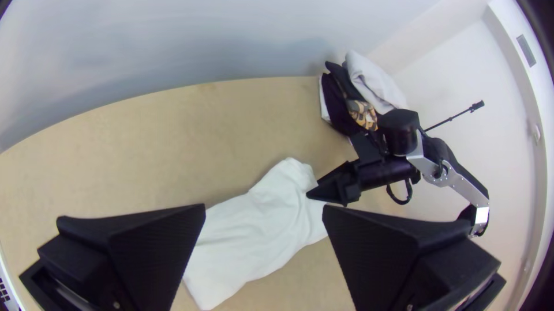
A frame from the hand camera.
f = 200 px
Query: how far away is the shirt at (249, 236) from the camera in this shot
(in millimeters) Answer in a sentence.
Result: Measured from the camera, the shirt at (249, 236) is 305 mm away.
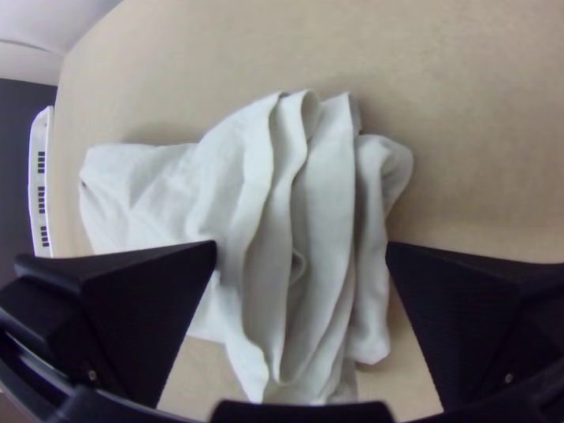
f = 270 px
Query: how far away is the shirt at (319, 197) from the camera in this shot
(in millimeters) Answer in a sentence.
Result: Measured from the camera, the shirt at (319, 197) is 106 mm away.
